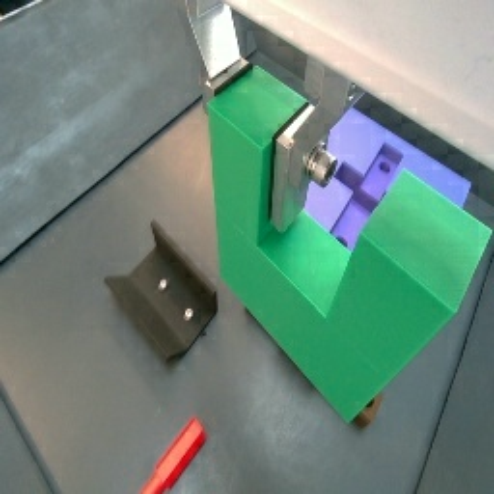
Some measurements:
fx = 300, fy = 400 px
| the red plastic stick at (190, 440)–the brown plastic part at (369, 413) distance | 20 centimetres |
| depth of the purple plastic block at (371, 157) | 47 centimetres |
